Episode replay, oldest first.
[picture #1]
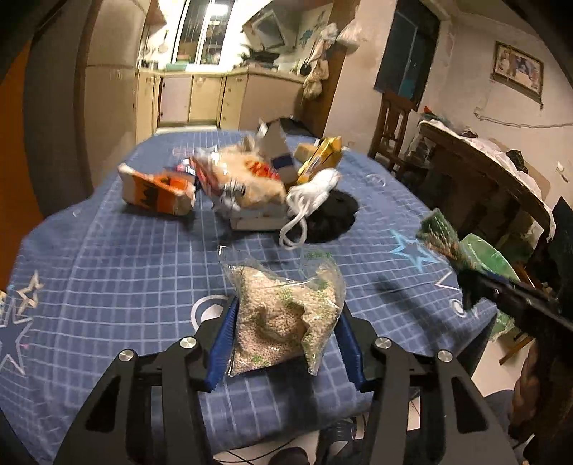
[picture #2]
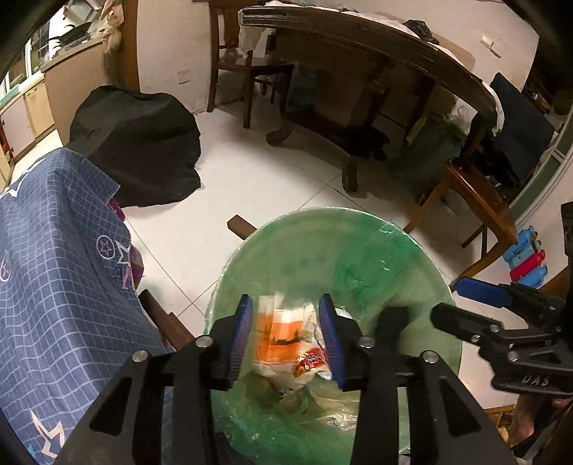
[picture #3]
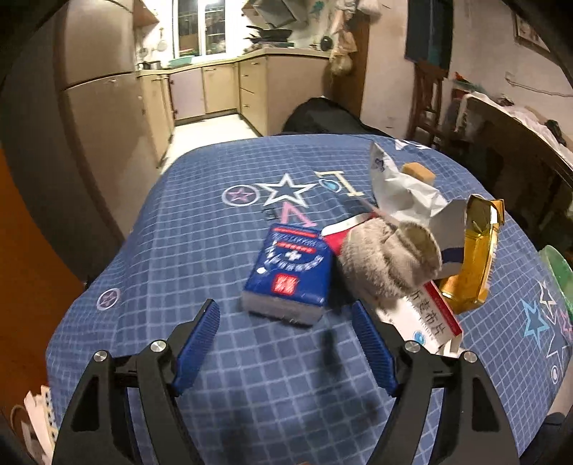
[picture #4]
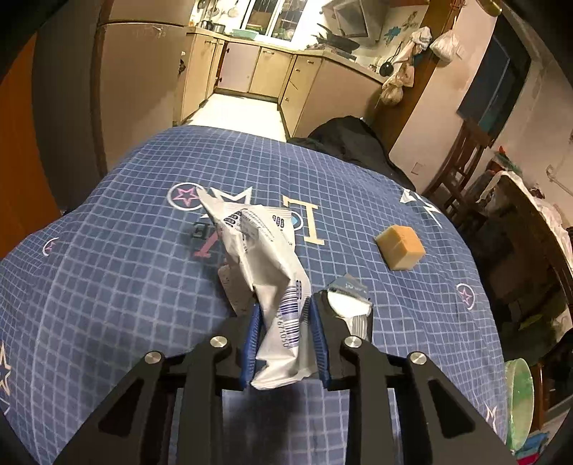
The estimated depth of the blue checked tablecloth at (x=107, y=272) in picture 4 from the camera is 13.7 centimetres.
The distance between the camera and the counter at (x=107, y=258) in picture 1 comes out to 16.3 centimetres.
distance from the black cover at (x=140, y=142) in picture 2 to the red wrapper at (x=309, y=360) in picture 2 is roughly 103.2 centimetres
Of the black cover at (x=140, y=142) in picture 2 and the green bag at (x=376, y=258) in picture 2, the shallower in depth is the green bag.
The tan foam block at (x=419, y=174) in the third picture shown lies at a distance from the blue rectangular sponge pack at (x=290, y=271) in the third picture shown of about 25.8 centimetres.
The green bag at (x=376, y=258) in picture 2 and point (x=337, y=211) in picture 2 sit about 8.0 centimetres from each other.
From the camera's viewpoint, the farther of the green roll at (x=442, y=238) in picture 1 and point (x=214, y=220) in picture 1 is point (x=214, y=220) in picture 1.
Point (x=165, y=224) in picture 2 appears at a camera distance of 76.5 centimetres.
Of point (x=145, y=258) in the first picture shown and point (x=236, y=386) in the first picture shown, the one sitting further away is point (x=145, y=258) in the first picture shown.
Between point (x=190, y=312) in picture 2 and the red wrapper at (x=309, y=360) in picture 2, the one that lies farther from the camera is point (x=190, y=312) in picture 2.
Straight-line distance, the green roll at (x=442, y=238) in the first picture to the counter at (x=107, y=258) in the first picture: 31.0 centimetres.
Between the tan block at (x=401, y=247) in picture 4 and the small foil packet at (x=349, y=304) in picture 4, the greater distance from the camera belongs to the tan block.
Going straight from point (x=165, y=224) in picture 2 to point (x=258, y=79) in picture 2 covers 129.9 centimetres.
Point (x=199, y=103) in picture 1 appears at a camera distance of 240.6 centimetres.
